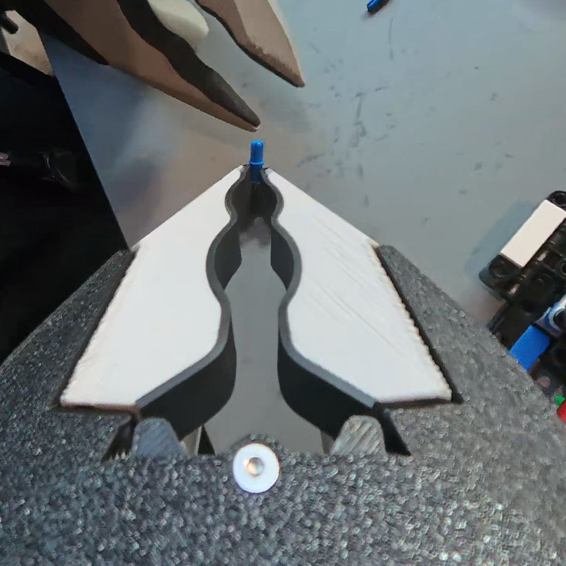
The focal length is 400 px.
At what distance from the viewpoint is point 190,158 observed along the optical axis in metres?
0.21

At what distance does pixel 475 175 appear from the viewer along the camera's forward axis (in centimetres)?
17.2

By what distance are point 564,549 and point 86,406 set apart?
0.07 meters

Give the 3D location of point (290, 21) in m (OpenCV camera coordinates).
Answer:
(0.004, -0.151, 0.204)

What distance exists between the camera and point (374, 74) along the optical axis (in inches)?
7.42

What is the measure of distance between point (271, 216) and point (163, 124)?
0.437 ft

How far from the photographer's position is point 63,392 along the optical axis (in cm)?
6.7

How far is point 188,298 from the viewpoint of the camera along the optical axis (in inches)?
3.25

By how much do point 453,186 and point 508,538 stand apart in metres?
0.15

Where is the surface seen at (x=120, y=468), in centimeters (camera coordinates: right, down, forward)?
(-2.1, 2.3, 5.5)

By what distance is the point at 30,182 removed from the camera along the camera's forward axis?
0.694 feet

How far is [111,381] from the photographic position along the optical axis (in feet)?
0.23

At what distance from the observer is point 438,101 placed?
17.9 cm

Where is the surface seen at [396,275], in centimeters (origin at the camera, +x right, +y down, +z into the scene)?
(2.5, -0.3, 9.1)

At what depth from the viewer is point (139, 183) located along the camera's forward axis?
214 mm
